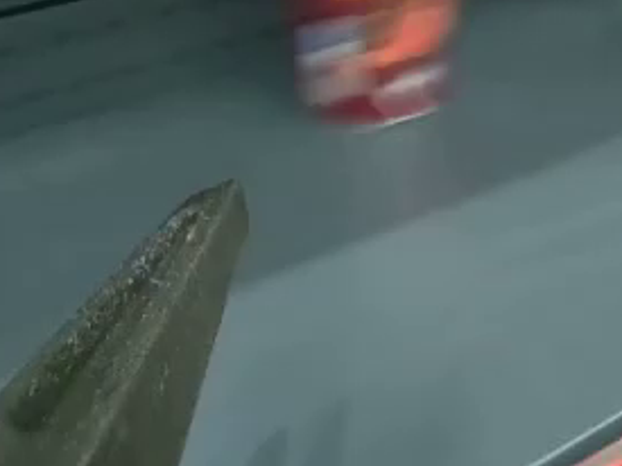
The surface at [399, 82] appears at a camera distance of 32.5 cm.
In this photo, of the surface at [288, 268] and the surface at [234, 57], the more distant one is the surface at [234, 57].
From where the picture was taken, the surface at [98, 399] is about 8.8 cm away.
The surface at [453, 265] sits 25.7 cm from the camera.
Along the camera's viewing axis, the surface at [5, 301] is 28.1 cm out.
